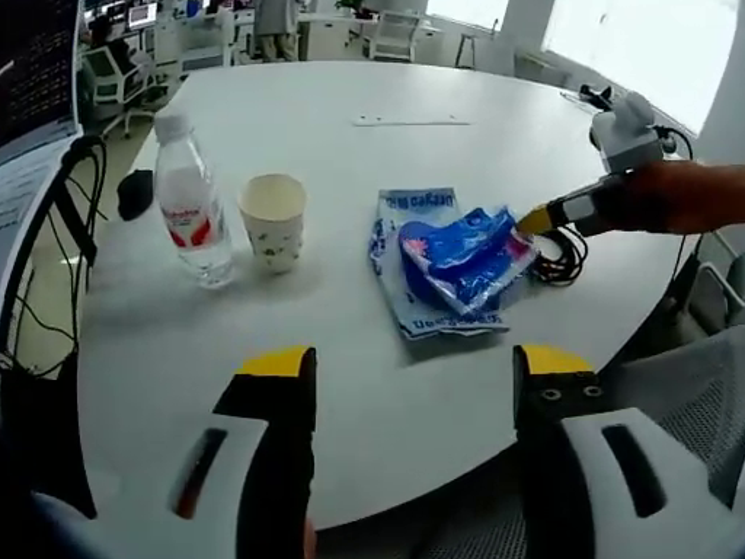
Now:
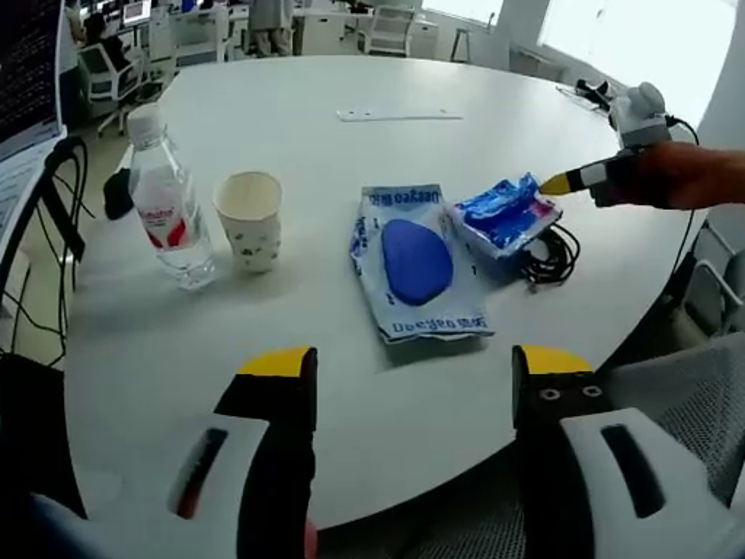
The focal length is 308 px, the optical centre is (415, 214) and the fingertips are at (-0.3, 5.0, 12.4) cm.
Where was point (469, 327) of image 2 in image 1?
[486, 323]
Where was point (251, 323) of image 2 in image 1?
[272, 322]
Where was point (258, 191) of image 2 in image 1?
[282, 192]
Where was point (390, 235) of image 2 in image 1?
[407, 236]
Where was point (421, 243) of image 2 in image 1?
[437, 245]
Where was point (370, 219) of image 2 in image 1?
[387, 221]
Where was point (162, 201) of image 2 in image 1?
[187, 201]
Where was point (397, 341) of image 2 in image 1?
[419, 337]
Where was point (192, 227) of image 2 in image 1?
[217, 227]
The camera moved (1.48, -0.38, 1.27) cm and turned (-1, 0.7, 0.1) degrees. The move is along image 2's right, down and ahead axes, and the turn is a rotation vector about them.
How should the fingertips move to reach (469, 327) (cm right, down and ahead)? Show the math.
Match in image 1: (486, 323)
Lens distortion: too large to triangulate
Estimated depth ≈ 26.1 cm
Right of the camera ≈ 4.8 cm
Down from the camera ≈ 10.1 cm
From the fingertips = (right, down, depth) - fingertips = (4.8, 10.1, 26.1) - (-0.3, 5.0, 12.4) = (5.1, 5.1, 13.7) cm
Between the fingers? no
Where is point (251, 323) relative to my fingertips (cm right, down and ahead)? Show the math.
Match in image 1: (272, 322)
Lens distortion: too large to triangulate
Estimated depth ≈ 23.5 cm
Right of the camera ≈ -14.8 cm
Down from the camera ≈ 9.8 cm
From the fingertips = (right, down, depth) - fingertips = (-14.8, 9.8, 23.5) - (-0.3, 5.0, 12.4) = (-14.5, 4.8, 11.1) cm
Between the fingers? no
